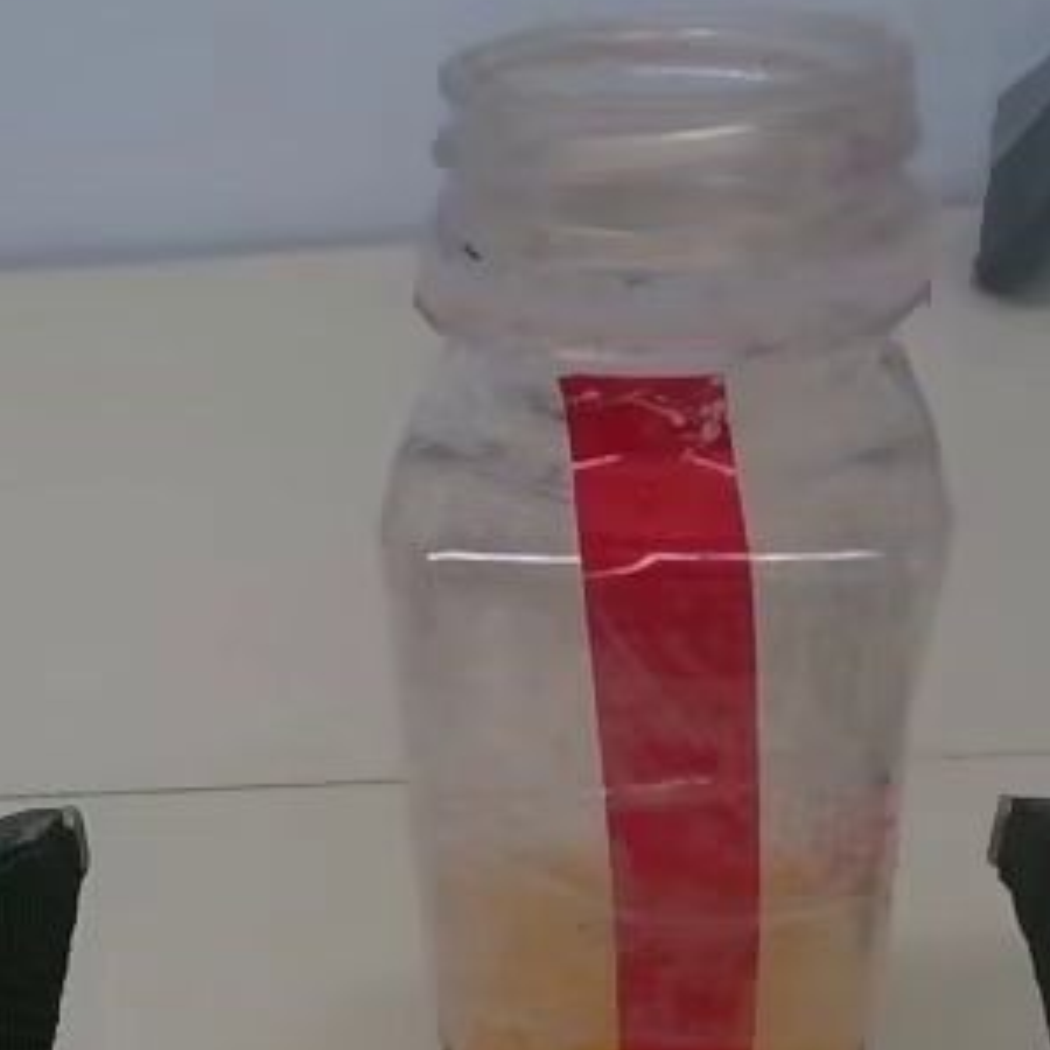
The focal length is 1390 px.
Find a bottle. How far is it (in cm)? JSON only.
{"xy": [666, 516], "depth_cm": 10.0}
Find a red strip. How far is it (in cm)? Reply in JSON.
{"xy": [652, 439], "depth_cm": 10.0}
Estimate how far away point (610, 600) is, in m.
0.101
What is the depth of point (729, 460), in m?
0.099
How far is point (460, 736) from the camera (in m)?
0.110
